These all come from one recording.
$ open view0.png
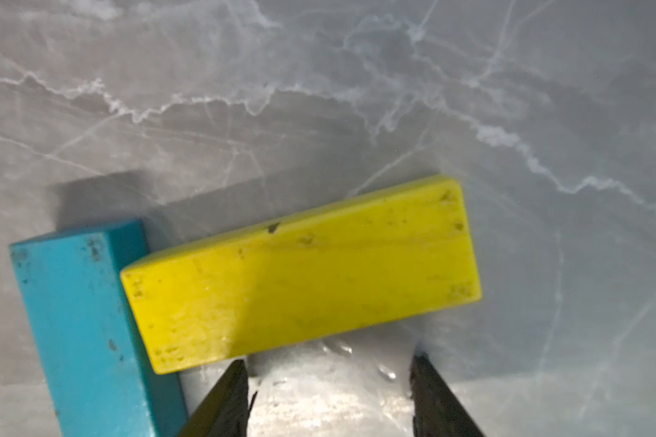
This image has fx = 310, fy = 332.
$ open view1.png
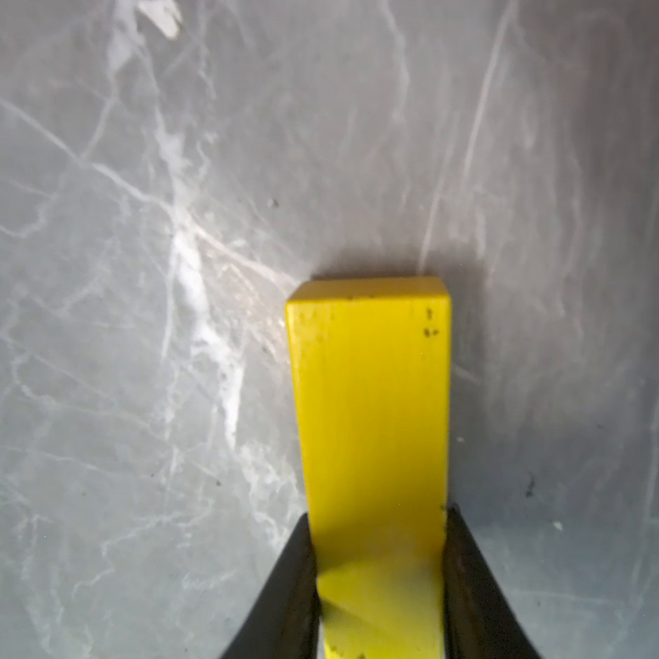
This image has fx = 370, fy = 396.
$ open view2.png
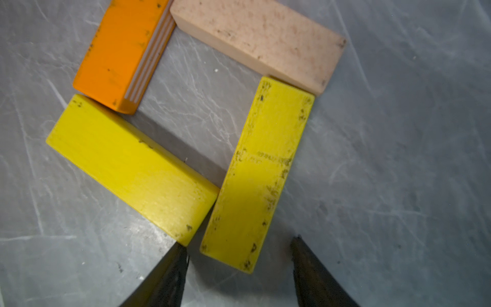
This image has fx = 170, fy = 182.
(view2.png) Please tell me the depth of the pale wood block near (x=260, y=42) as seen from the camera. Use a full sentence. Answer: The pale wood block near (x=260, y=42) appears at a camera distance of 8.7 cm.
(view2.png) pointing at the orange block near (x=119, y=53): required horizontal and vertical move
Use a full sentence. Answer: You point straight at the orange block near (x=119, y=53) after moving 6.3 cm left and 9.0 cm up.
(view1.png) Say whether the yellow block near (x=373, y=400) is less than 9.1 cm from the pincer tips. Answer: yes
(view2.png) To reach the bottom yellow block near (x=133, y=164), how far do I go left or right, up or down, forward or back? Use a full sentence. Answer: My fingers reach the bottom yellow block near (x=133, y=164) once I move 5.5 cm left, 4.2 cm up and 1.2 cm forward.
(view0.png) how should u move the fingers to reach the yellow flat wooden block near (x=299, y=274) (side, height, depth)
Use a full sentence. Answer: Reaching the yellow flat wooden block near (x=299, y=274) means the fingers travel 0.9 cm left, 3.6 cm up and 0.1 cm forward.
